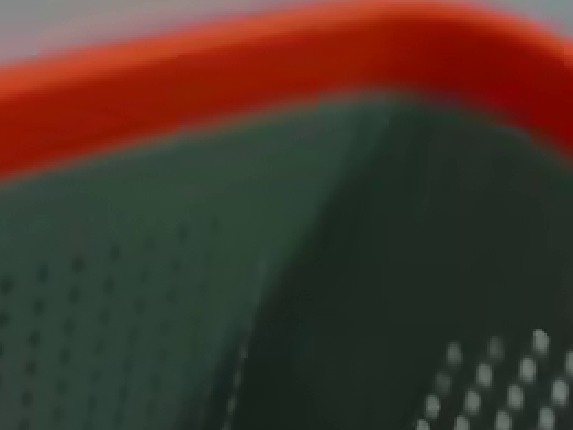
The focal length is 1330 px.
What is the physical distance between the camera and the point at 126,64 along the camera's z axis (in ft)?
0.962

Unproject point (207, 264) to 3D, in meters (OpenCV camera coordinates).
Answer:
(-0.021, 0.013, 0.351)

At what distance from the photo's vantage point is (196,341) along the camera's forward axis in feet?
1.207

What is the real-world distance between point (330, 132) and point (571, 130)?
0.060 meters

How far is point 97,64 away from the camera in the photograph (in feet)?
0.950

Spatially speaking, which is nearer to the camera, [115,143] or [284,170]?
[115,143]

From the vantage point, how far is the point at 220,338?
0.374 metres

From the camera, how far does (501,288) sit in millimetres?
367

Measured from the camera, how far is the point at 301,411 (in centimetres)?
40.8

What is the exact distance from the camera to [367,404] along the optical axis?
1.322ft

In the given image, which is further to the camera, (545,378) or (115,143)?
(545,378)

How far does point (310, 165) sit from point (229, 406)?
86 mm

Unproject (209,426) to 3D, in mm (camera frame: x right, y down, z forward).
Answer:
(-23, 63, 397)

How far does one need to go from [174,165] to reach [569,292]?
111 millimetres

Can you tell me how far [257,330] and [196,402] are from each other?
2.8 cm

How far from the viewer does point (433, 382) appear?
1.283ft

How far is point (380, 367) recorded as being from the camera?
15.53 inches

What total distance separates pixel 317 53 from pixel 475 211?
0.212 feet

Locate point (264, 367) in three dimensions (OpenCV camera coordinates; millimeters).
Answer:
(-7, 45, 394)

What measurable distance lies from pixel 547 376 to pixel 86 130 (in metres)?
0.148

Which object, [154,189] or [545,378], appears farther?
[545,378]
